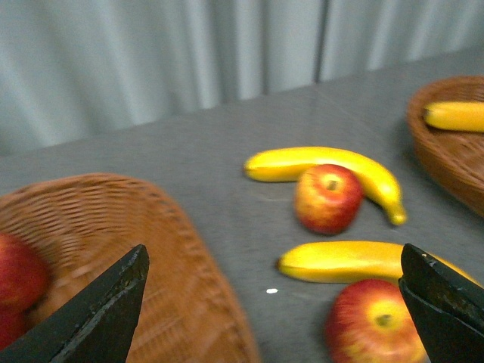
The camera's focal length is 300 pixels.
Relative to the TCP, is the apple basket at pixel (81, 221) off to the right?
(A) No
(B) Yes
A
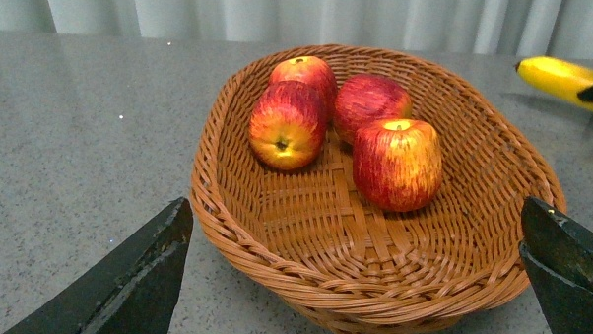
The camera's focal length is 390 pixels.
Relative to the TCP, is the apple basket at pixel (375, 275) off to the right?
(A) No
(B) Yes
B
